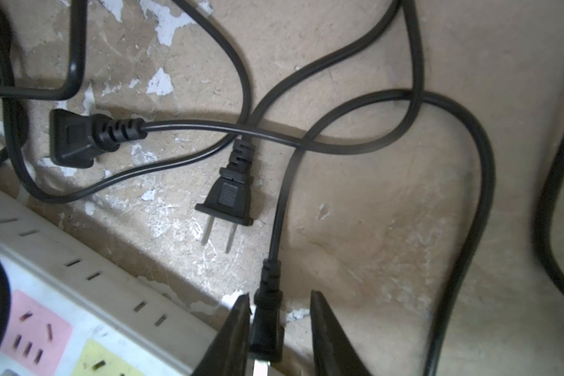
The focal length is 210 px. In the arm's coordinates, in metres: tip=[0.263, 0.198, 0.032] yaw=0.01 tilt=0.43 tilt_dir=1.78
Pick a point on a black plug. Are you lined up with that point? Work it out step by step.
Black plug: at (84, 137)
Going straight down, the gripper lands at: (282, 289)
Error right in the picture ≈ -0.098 m
Error up in the picture ≈ 0.072 m
Picture right, in the arm's axes = (cos(yaw), sin(yaw)) = (cos(0.01), sin(0.01)) = (1.000, 0.010)
Picture up, in the arm's axes = (-sin(yaw), cos(yaw)) = (-0.010, 1.000)
Move = error right × picture right + error up × picture up = -0.098 × (1.000, 0.010) + 0.072 × (-0.010, 1.000) = (-0.099, 0.071) m
Goal = tip + move = (0.263, 0.198) + (-0.099, 0.071) = (0.164, 0.269) m
Length of the move = √((-0.099)² + 0.071²) = 0.122 m
Lined up (within 0.02 m)? 0.122 ≥ 0.02, so no
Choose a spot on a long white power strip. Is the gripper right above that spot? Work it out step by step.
Long white power strip: at (90, 322)
Going straight down, the gripper lands at: (282, 289)
Error right in the picture ≈ -0.087 m
Error up in the picture ≈ -0.009 m
Picture right, in the arm's axes = (cos(yaw), sin(yaw)) = (cos(0.01), sin(0.01)) = (1.000, 0.010)
Picture up, in the arm's axes = (-sin(yaw), cos(yaw)) = (-0.010, 1.000)
Move = error right × picture right + error up × picture up = -0.087 × (1.000, 0.010) + (-0.009) × (-0.010, 1.000) = (-0.087, -0.010) m
Goal = tip + move = (0.263, 0.198) + (-0.087, -0.010) = (0.176, 0.188) m
Length of the move = √((-0.087)² + (-0.010)²) = 0.088 m
Lined up (within 0.02 m)? 0.088 ≥ 0.02, so no
